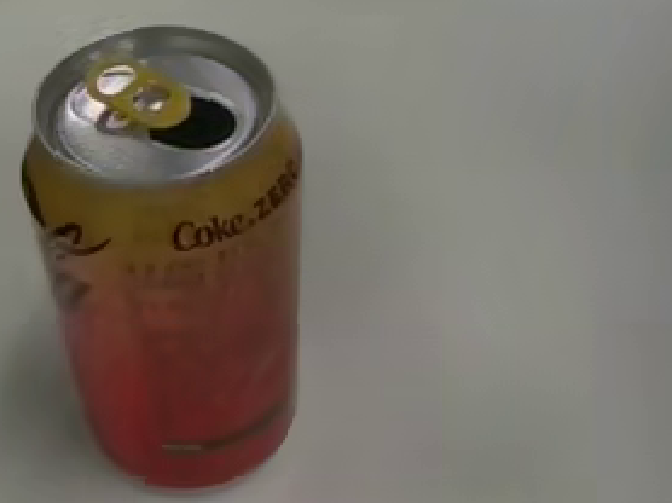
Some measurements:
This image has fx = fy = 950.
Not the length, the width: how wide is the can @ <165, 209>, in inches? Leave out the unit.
2.4
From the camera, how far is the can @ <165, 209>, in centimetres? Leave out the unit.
20.0
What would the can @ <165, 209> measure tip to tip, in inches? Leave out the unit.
5.1
